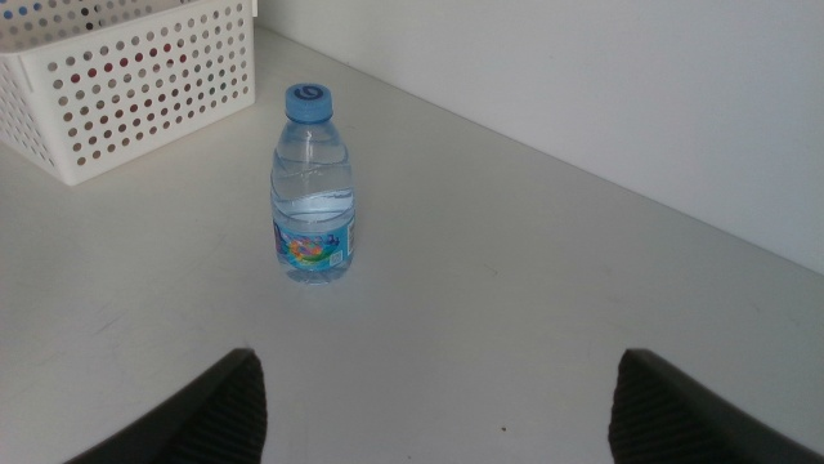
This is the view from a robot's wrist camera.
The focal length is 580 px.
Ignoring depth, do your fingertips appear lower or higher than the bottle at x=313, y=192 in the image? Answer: Lower.
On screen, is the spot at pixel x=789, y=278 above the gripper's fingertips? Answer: Yes.
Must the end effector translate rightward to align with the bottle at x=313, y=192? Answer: No.
